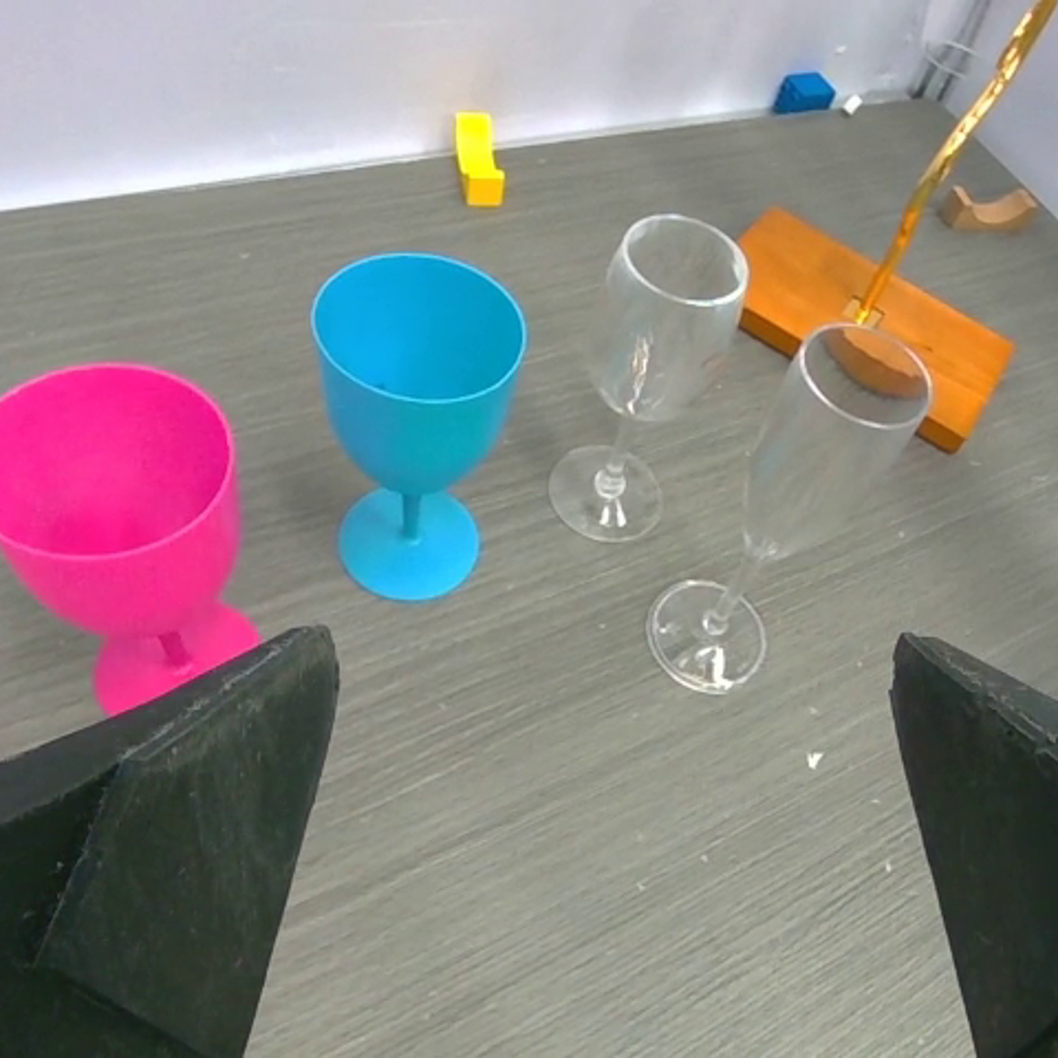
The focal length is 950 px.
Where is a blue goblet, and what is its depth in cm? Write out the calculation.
Position in the image: (417, 320)
Edge pixels: (336, 435), (505, 415)
Apparent size = √((505 − 336)² + (435 − 415)²) = 170 px
Actual size ≈ 7.2 cm
Distance = focal length × actual size / apparent size = 950 × 7.2 / 170 = 40.2 cm
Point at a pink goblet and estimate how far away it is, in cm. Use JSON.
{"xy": [100, 452], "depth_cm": 36.4}
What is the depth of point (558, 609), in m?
0.514
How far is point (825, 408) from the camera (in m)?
0.345
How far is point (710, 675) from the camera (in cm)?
51.1
